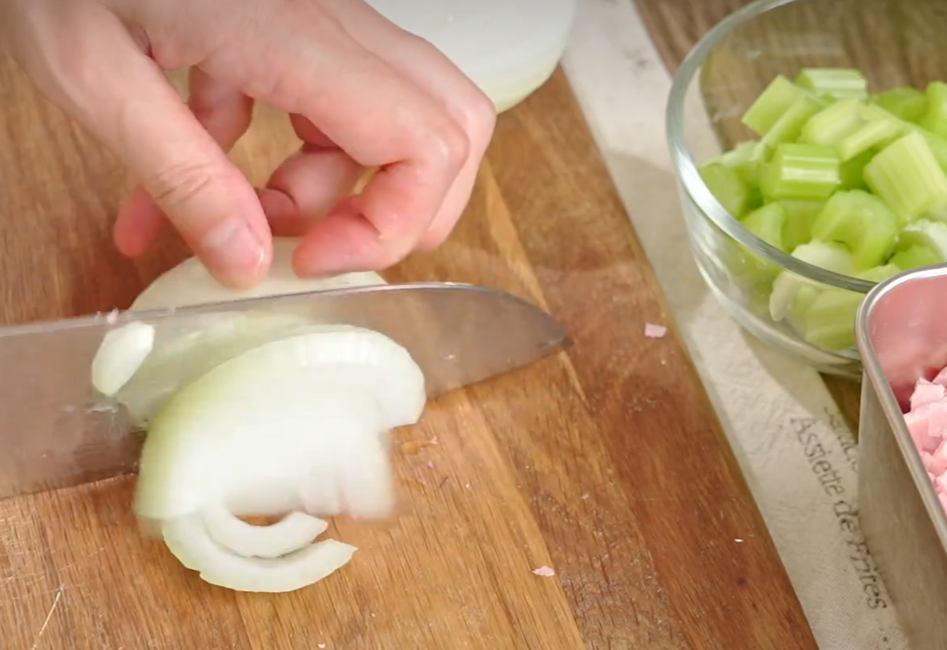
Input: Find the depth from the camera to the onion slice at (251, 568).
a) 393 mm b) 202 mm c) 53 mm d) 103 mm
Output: a) 393 mm
